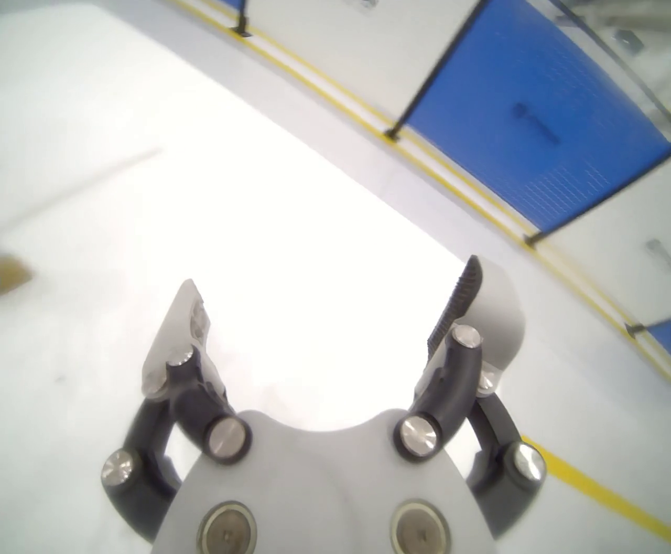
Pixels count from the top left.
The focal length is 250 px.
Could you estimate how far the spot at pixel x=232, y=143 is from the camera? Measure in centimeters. 37.3
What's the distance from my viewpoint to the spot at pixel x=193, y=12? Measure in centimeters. 174.2
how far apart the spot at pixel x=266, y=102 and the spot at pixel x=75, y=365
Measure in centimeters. 174.4
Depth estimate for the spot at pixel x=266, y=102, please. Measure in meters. 1.540
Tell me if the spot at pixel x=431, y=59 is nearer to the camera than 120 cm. no
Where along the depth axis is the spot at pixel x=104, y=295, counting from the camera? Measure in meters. 0.222
